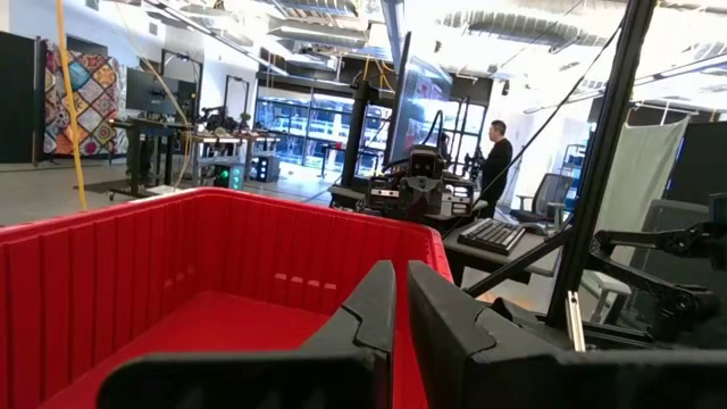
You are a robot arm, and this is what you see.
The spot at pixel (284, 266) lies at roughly 0.66m from the camera.
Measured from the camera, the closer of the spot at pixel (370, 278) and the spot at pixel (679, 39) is the spot at pixel (370, 278).
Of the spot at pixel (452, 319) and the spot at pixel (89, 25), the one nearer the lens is the spot at pixel (452, 319).
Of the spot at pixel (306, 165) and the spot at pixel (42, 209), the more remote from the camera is the spot at pixel (306, 165).
